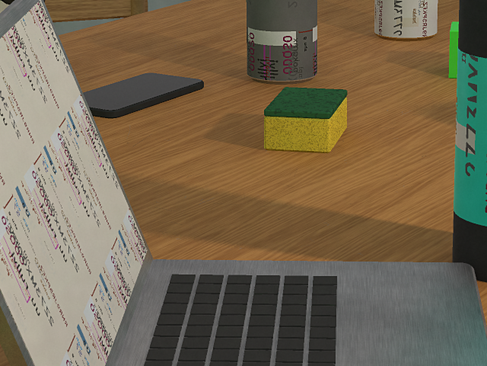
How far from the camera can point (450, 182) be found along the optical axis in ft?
4.446

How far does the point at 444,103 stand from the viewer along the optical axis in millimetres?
1622

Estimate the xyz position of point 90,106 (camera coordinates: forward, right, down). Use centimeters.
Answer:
(158.9, -14.8, -7.4)

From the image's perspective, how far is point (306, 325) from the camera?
3.332 feet

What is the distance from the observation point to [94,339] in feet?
3.058

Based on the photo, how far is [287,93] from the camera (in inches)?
59.29

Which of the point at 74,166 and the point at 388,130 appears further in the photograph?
the point at 388,130

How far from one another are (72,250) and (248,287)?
165 mm

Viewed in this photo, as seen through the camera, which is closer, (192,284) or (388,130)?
(192,284)

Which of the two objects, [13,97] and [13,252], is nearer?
[13,252]

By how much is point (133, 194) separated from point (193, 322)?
32.9cm

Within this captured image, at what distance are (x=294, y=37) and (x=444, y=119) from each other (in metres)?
0.211

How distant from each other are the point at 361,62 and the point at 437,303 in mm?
789

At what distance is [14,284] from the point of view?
2.721ft

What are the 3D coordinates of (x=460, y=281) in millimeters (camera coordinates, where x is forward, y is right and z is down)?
(1089, 144, 65)

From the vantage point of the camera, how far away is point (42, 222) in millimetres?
913

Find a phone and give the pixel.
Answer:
(138, 94)

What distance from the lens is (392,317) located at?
1027mm
